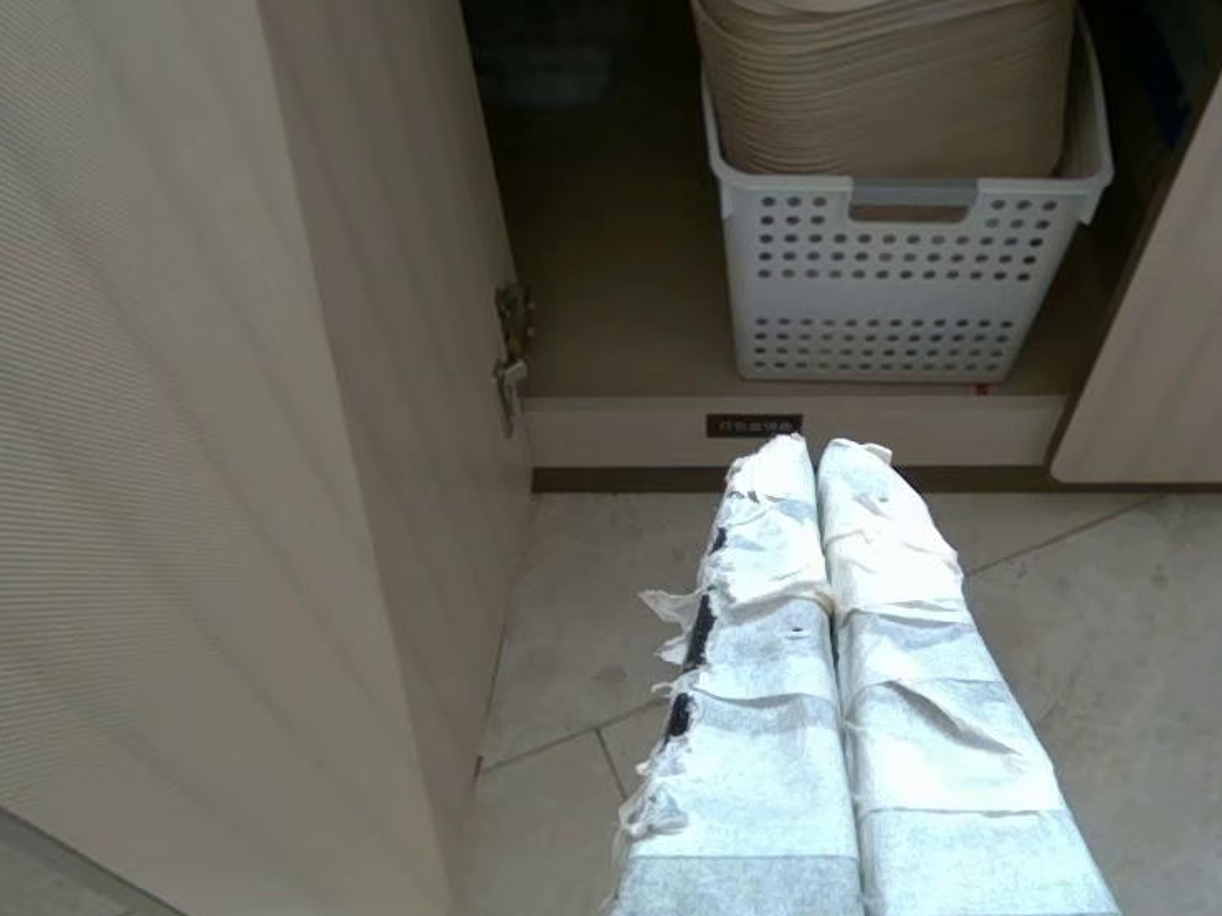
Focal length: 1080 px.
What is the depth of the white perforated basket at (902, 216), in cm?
70.5
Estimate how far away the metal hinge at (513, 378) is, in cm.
76.9
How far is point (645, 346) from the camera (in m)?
0.868
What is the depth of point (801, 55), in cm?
62.8
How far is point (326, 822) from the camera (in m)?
0.443
